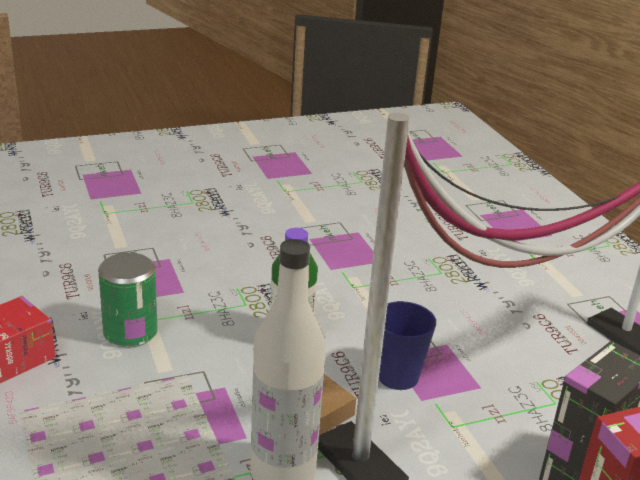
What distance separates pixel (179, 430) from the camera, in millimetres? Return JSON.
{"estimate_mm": 1091}
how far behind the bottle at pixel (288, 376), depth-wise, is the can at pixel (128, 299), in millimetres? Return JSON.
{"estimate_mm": 250}
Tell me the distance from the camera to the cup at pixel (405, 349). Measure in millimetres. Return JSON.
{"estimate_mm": 1135}
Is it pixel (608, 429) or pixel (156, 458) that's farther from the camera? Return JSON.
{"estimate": "pixel (156, 458)"}
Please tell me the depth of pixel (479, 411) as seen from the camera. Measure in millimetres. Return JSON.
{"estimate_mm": 1154}
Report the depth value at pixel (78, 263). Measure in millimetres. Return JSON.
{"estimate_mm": 1393}
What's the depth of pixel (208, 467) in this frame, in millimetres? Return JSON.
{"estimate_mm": 1042}
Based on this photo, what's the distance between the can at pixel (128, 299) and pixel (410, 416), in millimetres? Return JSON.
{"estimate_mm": 393}
